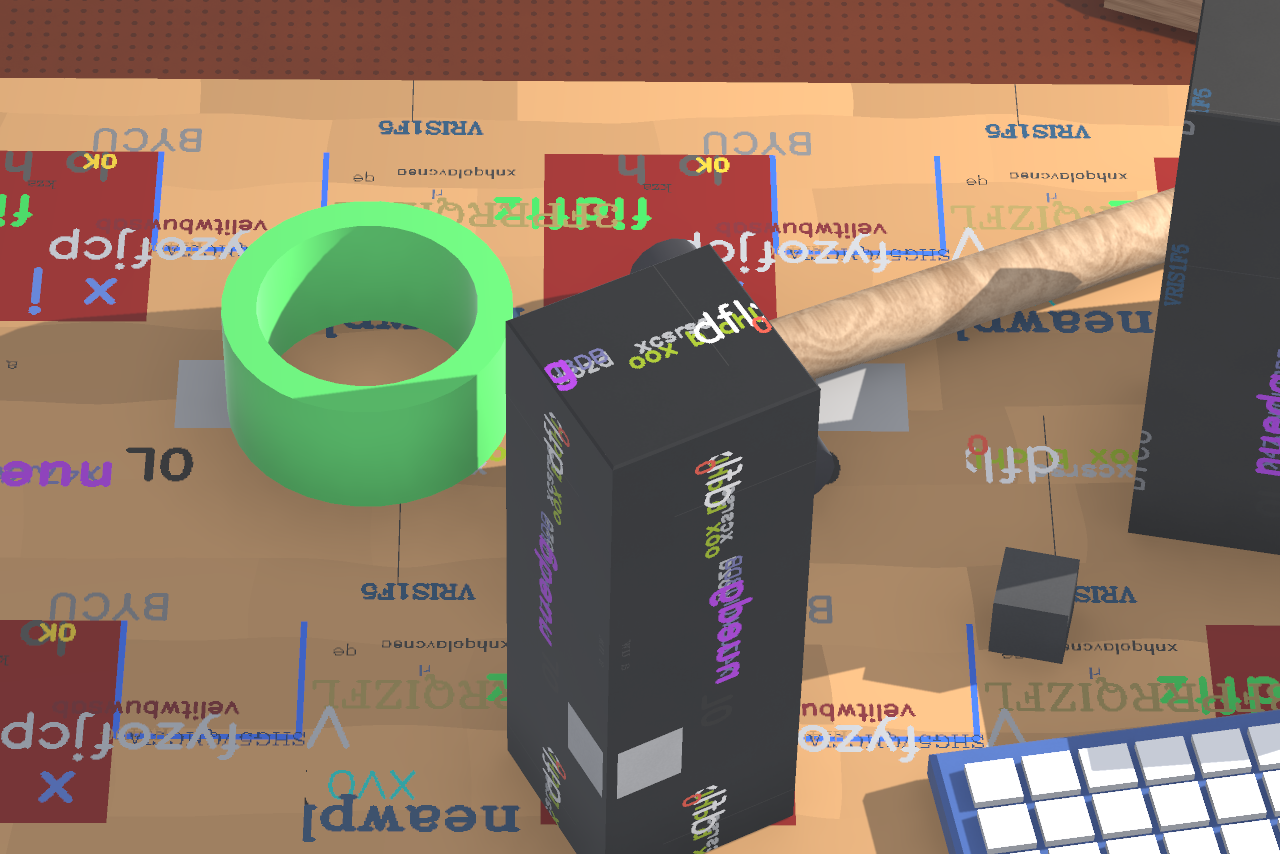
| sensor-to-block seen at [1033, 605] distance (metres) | 1.65 |
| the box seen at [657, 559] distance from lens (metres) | 1.49 |
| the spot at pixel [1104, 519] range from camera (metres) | 1.71 |
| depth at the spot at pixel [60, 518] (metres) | 1.70 |
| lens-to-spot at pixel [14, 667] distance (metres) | 1.66 |
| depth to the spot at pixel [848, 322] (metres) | 1.74 |
